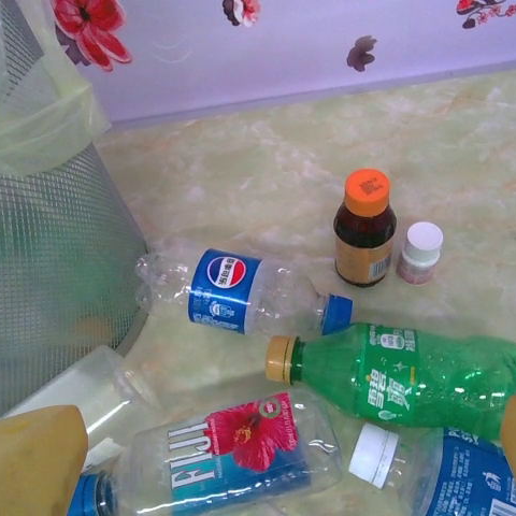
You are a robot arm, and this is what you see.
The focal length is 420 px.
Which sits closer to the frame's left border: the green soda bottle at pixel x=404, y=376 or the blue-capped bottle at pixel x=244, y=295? the blue-capped bottle
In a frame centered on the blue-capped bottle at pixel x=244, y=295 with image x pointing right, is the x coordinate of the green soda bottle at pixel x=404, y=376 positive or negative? positive
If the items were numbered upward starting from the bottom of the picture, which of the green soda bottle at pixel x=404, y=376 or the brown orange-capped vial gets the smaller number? the green soda bottle
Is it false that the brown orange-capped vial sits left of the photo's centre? yes
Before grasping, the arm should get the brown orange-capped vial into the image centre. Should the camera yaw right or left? right
